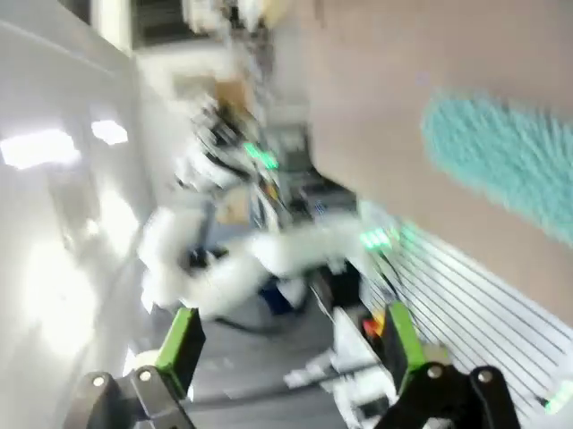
[request] What is the depth value of the spot at pixel <80, 90>?
[reply] ~2.88 meters
[request] Measure how far the spot at pixel <80, 90> and the spot at pixel <516, 19> are from each other.
[reply] ~3.88 meters
[request] By what amount is the spot at pixel <132, 283> deeper than the spot at pixel <550, 339>?
[reply] ~3.73 meters
[request] From the camera, how far is the spot at pixel <516, 19>?
[reply] ~0.25 meters
